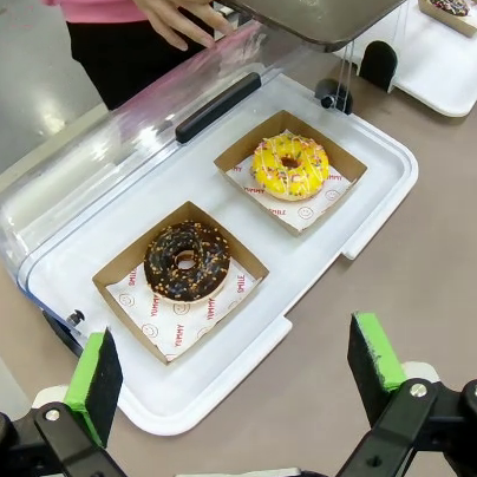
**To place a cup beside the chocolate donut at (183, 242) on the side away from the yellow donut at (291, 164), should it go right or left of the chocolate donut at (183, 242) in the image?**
Left

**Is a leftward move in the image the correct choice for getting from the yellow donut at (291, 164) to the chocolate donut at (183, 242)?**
Yes

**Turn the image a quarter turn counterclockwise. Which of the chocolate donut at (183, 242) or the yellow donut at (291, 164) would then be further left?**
The yellow donut

